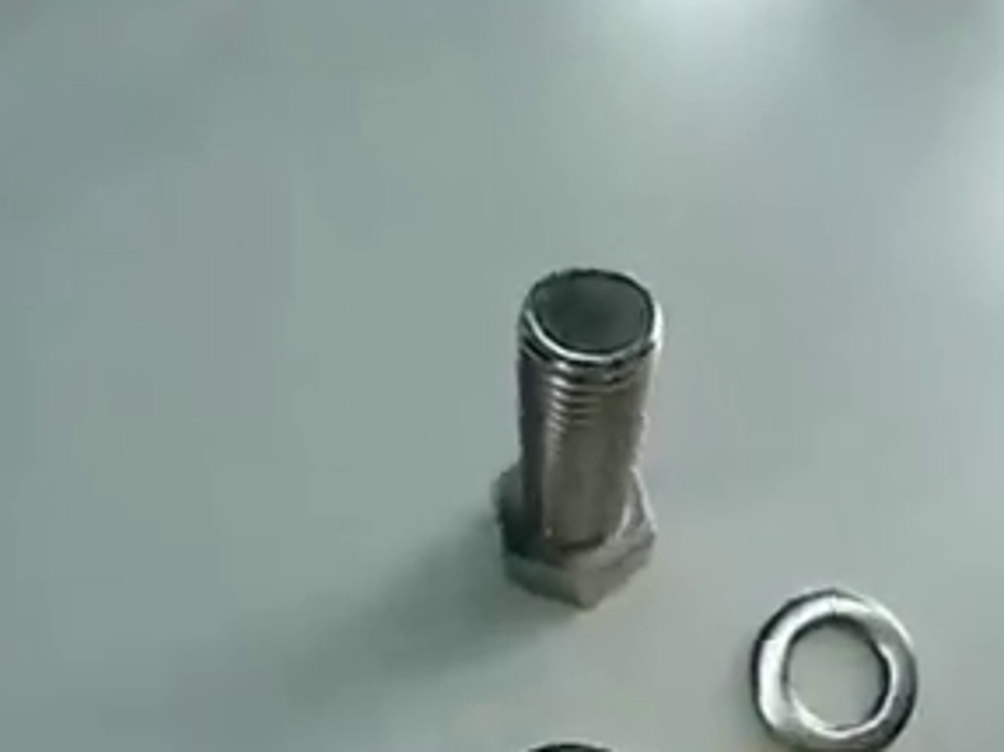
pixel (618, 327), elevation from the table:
6.6 cm
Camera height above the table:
13.5 cm
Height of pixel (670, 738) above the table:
0.0 cm
